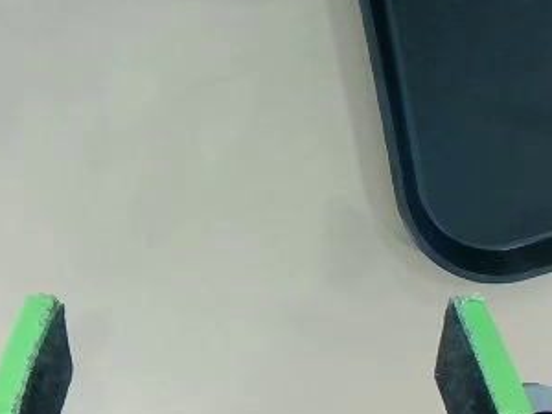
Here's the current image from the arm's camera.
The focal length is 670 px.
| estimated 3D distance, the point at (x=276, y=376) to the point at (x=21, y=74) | 205 mm |
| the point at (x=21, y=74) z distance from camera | 305 mm |
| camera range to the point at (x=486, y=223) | 330 mm |
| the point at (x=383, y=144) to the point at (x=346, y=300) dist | 83 mm |
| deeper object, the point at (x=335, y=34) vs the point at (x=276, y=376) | the point at (x=276, y=376) |
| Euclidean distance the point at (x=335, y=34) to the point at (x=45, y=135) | 150 mm |
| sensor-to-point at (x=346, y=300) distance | 343 mm |
